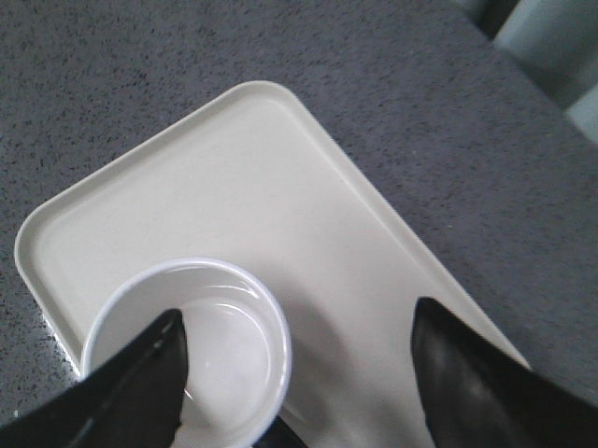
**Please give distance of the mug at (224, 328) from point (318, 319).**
61 mm

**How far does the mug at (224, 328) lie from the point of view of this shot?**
297 mm

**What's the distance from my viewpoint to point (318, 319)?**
301 mm

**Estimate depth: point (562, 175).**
346 mm

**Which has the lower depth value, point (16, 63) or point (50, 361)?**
point (50, 361)

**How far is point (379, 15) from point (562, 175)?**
192 mm

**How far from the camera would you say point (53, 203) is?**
306 mm

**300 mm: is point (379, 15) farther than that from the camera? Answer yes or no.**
yes

